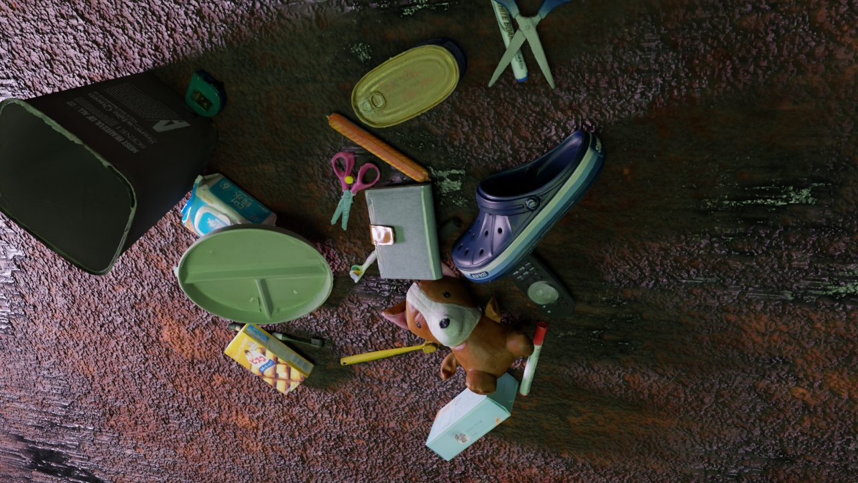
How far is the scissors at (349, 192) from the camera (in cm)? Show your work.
Edges: (345, 151), (345, 230)
True span across the line of sight ≈ 11.2 cm
Apparent span = 230 - 151 = 79 px
Focal length ≈ 620 px
Depth = focal length × true span / apparent span = 620 × 11.2 / 79 = 87.9 cm
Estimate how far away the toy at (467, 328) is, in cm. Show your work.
Edges: (414, 282), (503, 375)
True span across the line of sight ≈ 18.4 cm
Apparent span = √((503 - 414)² + (375 - 282)²) = 129 px
Depth = focal length × true span / apparent span = 620 × 18.4 / 129 = 88.4 cm
